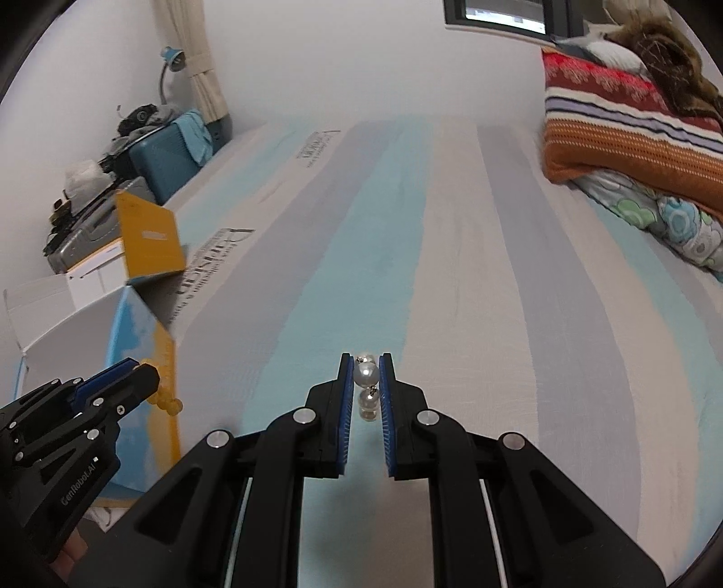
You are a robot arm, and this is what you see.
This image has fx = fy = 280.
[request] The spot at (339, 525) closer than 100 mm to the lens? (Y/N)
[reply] N
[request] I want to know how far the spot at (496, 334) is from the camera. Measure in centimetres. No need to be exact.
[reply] About 30 cm from the camera.
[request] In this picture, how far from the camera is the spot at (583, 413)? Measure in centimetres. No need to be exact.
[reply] 21 cm.
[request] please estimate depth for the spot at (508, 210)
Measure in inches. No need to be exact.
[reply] It's about 20 in away.
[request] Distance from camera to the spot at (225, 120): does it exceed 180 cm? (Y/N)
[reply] N
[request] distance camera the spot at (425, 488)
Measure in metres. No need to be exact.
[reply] It's 0.19 m away.
